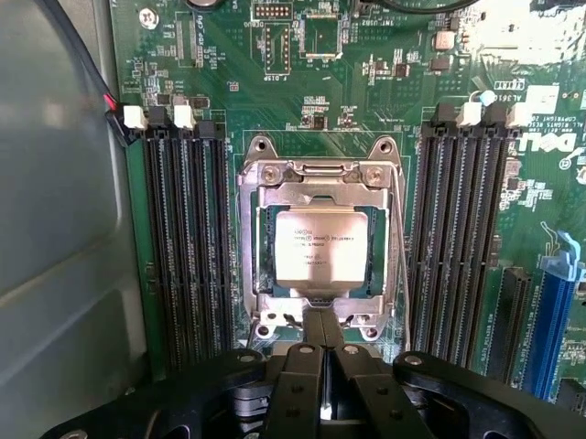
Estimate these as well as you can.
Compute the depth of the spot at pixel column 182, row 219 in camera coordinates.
0.170 meters

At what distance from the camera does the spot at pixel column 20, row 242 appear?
0.108 meters

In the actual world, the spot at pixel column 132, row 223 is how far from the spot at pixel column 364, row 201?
0.111 meters

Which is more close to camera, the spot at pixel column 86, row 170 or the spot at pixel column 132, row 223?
the spot at pixel column 86, row 170

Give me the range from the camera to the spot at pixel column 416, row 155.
0.162 meters

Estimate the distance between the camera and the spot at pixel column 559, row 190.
0.165 meters

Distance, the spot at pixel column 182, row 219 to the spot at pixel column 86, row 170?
0.045 meters

